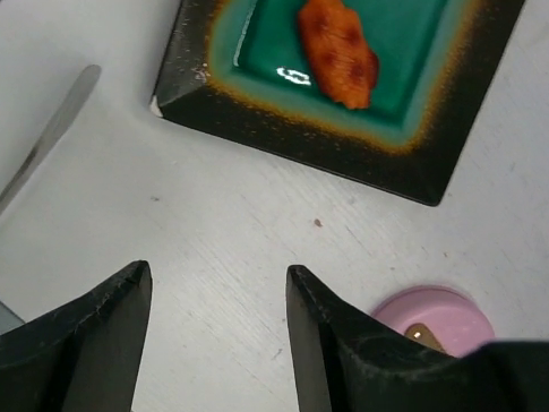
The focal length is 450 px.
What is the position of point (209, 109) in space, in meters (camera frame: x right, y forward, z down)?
(-0.041, 0.284, -0.062)

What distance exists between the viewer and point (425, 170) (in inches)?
12.42

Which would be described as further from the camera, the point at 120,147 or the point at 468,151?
the point at 468,151

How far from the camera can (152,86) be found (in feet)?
0.969

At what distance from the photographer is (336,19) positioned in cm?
28.4

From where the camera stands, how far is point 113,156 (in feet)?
0.981

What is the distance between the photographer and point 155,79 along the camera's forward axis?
295 mm

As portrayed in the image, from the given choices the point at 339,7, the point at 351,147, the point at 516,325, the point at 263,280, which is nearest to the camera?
the point at 339,7

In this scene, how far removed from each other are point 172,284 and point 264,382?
0.111 metres

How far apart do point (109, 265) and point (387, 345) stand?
272mm

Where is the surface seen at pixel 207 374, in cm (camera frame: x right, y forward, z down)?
(-5.3, 34.2, 13.3)

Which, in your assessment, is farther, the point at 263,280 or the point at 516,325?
the point at 516,325

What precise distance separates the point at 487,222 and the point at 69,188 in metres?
0.313

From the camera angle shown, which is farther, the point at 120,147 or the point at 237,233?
the point at 237,233

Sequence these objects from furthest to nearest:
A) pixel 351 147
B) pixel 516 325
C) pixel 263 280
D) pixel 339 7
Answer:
1. pixel 516 325
2. pixel 263 280
3. pixel 351 147
4. pixel 339 7

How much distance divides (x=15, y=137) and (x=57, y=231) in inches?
2.74

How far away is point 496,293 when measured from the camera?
37.2cm

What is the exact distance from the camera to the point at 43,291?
0.307 metres

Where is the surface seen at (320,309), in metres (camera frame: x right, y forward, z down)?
(0.010, 0.101, 0.023)

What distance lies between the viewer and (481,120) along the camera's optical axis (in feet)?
1.119

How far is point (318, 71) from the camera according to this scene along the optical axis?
0.956 feet

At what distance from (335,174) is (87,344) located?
0.785 ft

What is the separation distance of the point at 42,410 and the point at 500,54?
0.328 meters
